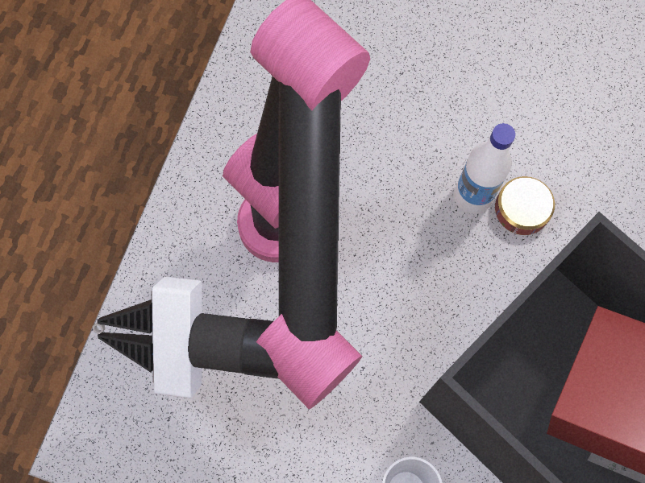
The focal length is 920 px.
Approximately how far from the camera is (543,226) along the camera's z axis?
4.506 ft

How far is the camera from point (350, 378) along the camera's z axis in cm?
132.6

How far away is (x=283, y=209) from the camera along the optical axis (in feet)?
3.32

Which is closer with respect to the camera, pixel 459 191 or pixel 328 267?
pixel 328 267

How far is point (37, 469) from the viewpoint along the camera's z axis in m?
1.28

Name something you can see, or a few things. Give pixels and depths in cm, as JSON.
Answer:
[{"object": "bottle", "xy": [485, 171], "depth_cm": 125.8}, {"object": "can", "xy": [524, 205], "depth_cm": 137.2}]

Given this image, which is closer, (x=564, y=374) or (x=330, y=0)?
(x=564, y=374)

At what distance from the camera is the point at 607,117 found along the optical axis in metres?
1.46

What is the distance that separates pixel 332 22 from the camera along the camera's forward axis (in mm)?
972

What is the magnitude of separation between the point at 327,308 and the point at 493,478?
42.7cm

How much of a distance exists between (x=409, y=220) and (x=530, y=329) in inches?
9.47

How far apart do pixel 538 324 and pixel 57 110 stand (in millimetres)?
1516

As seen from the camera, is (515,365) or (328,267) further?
(515,365)

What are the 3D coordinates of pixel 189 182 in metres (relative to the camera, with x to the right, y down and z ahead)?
(-0.204, -0.091, 1.412)

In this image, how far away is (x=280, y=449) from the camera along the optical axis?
1294 millimetres

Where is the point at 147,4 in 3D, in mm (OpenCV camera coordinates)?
(-471, -641, 2487)

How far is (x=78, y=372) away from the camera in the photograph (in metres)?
1.32

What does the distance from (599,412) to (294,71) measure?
0.56 meters
